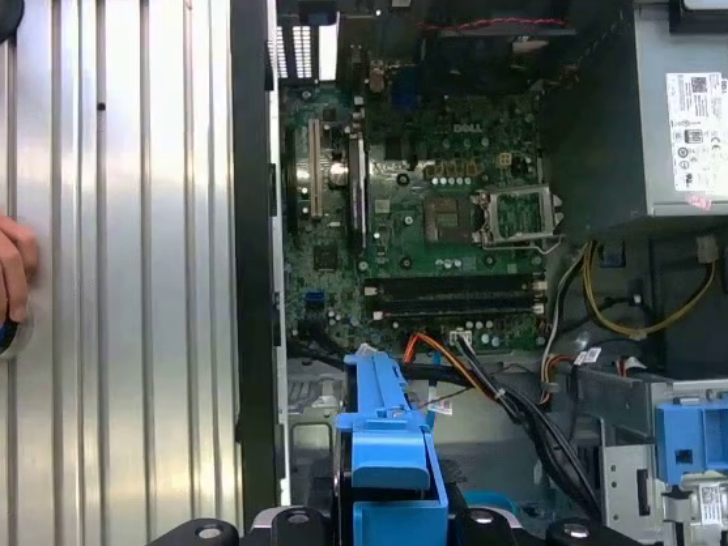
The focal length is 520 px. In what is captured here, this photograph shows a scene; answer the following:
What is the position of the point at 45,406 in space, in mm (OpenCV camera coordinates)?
(-283, 119, 445)

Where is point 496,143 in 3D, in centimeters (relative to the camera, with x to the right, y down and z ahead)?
(12.0, -11.8, 47.7)

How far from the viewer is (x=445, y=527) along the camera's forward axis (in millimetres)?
116

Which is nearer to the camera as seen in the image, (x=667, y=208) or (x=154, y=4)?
(x=667, y=208)

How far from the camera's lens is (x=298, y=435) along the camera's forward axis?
0.458m

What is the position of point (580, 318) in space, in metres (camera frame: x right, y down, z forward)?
(0.200, 0.042, 0.482)

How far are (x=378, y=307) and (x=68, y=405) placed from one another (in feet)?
0.947

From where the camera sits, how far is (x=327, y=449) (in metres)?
0.457

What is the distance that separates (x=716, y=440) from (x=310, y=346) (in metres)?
0.284

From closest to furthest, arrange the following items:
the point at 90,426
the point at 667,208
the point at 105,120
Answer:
the point at 667,208 → the point at 90,426 → the point at 105,120

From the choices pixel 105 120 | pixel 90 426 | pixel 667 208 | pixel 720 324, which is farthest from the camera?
pixel 105 120

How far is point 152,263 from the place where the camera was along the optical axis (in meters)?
0.463

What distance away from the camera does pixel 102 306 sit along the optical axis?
1.500 ft

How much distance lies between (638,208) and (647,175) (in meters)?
0.022

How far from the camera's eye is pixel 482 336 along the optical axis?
455 millimetres

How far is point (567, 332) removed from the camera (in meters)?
0.477

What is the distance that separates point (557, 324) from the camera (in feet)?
1.529

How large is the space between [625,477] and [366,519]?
265mm

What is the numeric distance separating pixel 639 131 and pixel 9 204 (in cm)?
51.8

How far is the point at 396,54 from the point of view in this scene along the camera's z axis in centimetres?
41.9

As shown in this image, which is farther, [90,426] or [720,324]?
[90,426]

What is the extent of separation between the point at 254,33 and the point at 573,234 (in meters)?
0.291
